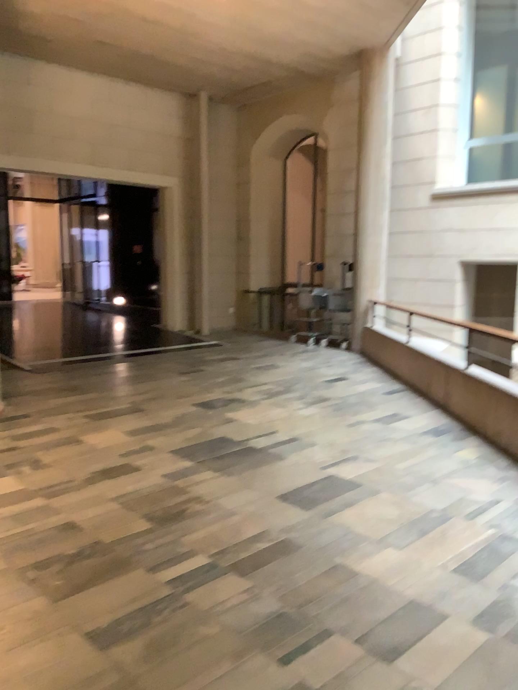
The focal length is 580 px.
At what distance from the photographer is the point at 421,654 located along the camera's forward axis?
224 cm

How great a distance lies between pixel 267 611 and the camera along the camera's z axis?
251 centimetres

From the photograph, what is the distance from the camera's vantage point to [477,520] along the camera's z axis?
3.41 meters

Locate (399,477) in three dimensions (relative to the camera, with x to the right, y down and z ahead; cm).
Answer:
(99, 95, 408)

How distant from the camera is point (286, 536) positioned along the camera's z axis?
10.5 feet

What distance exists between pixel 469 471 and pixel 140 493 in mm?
2353

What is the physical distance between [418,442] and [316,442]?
87 centimetres

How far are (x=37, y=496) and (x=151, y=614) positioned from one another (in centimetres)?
156

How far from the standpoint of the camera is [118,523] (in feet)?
11.0

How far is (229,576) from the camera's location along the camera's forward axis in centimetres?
279

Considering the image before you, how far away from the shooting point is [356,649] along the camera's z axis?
2.27 metres

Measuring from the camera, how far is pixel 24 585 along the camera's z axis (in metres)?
2.70

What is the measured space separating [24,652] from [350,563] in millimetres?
1539

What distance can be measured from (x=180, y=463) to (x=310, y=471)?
0.96m

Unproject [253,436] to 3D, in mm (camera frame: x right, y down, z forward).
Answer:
(-55, 798, 4895)

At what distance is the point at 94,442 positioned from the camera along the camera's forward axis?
471 cm

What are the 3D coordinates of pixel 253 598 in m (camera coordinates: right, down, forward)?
(-0.03, 1.16, 2.61)
